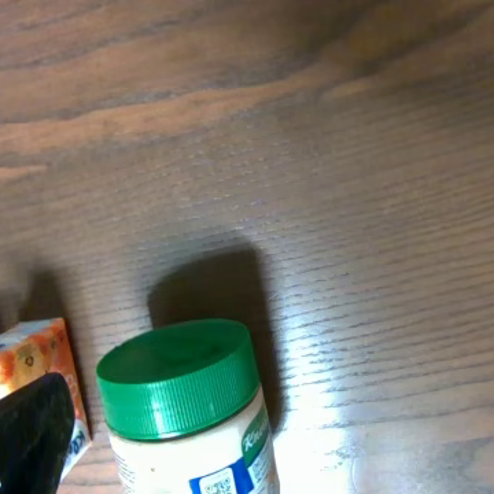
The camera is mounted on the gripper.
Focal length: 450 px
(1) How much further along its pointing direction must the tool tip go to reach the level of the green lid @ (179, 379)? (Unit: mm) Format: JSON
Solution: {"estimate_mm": 55}
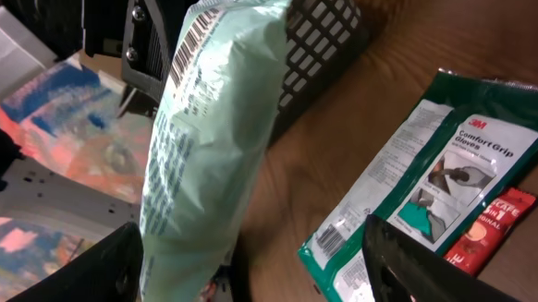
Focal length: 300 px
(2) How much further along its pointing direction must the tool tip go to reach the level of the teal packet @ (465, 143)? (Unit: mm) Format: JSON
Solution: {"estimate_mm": 196}
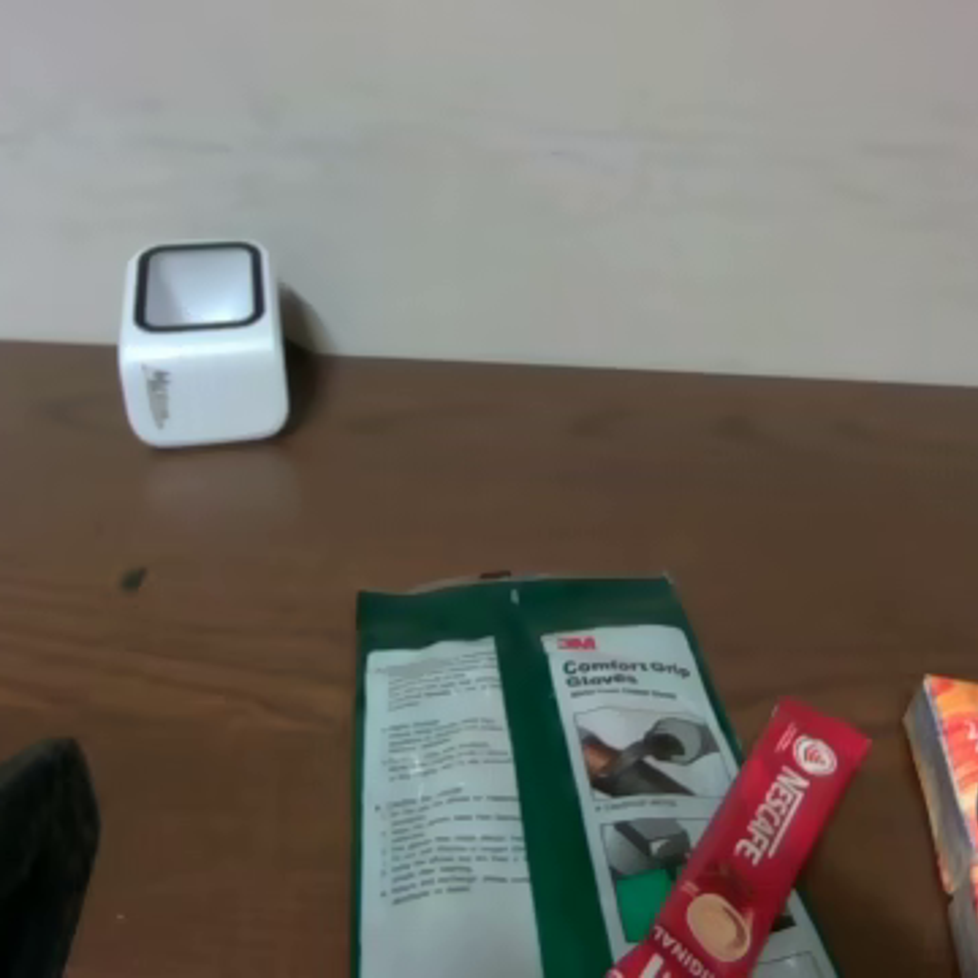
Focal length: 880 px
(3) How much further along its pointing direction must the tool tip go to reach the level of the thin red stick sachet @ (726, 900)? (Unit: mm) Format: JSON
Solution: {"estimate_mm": 104}
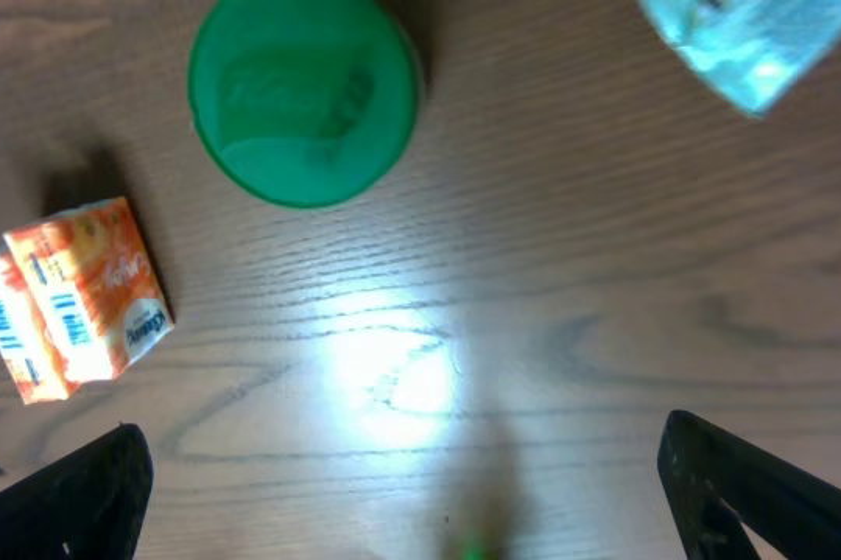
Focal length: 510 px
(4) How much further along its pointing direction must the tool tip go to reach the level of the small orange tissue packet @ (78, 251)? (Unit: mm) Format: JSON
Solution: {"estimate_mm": 127}
